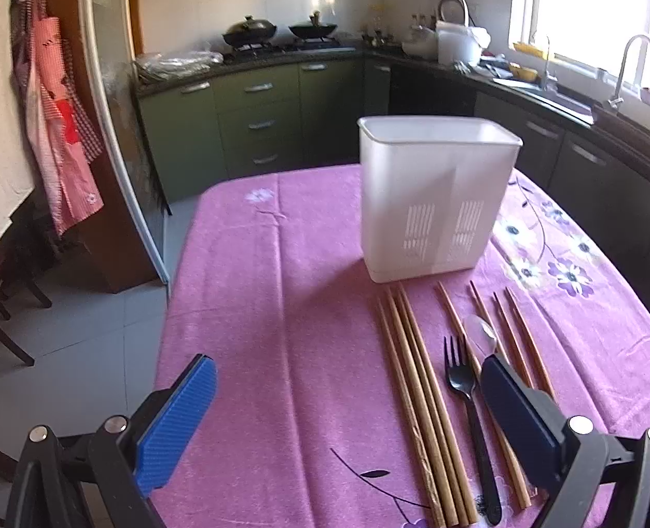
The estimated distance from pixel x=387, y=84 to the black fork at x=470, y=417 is 167.0 centimetres.
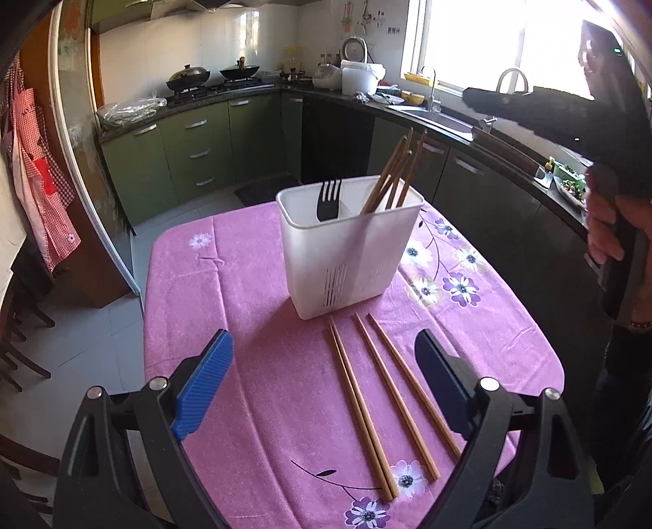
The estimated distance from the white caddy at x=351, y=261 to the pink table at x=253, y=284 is 16.3 centimetres.
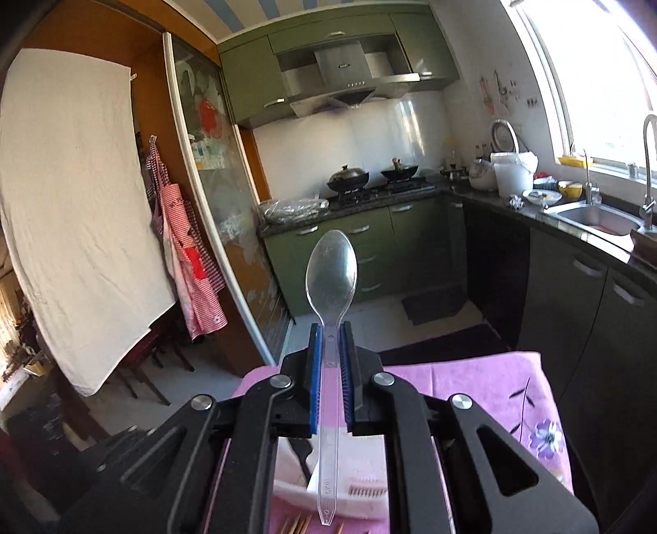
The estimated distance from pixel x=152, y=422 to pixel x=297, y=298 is 146.6 centimetres.
